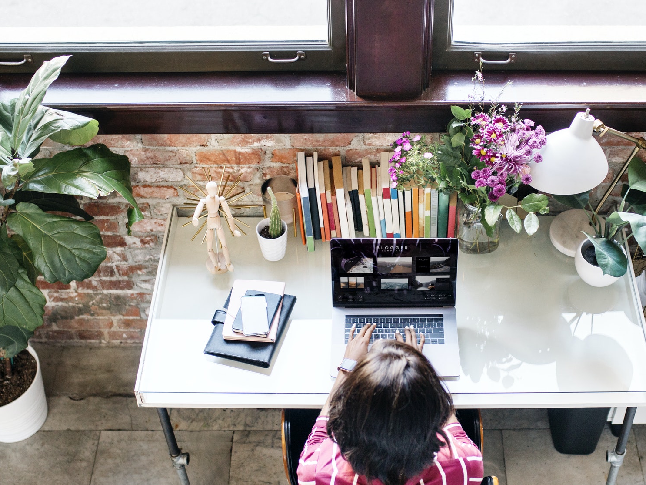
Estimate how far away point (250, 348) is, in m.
1.97
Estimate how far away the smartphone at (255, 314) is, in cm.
199.7
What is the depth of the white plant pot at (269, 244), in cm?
218.6
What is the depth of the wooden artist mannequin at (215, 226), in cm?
209.6
